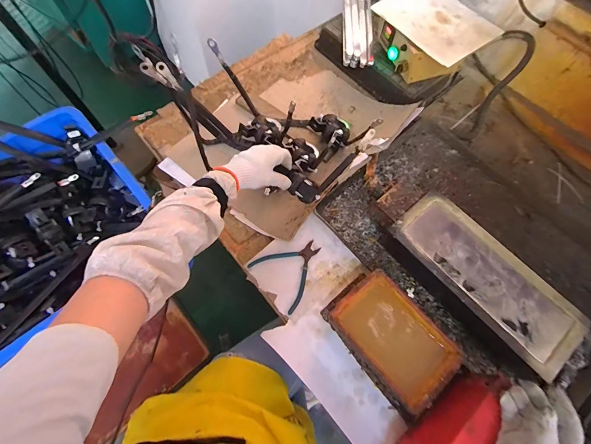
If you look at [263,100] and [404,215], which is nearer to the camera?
[404,215]

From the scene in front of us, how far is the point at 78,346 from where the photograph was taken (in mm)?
243

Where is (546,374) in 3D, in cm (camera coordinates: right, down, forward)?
(39.8, 24.1, 48.5)

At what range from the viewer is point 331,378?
548mm

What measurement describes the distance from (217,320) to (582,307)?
50.74 inches

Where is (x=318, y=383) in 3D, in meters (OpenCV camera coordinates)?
(0.042, 0.286, 0.545)

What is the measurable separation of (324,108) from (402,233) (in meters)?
0.440

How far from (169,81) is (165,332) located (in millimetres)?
529

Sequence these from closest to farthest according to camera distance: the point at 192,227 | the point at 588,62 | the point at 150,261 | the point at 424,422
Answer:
1. the point at 150,261
2. the point at 192,227
3. the point at 424,422
4. the point at 588,62

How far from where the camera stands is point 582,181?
760 mm

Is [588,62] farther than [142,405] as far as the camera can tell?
Yes

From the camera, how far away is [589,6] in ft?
2.085

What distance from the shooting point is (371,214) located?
67.3 centimetres

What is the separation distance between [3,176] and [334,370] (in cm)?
78.6

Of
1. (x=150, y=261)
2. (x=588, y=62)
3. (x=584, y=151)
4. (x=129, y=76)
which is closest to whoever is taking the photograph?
(x=150, y=261)

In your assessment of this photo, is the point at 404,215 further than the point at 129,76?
No

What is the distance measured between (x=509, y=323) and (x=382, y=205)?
292 mm

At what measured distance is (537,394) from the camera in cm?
40.3

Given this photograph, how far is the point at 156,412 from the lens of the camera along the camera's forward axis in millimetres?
543

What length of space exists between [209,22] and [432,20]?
3.502 feet

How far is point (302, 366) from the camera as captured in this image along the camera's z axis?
556 mm

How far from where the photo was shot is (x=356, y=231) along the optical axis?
2.174 feet

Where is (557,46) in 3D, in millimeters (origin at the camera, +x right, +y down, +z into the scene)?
(587, -393, 686)
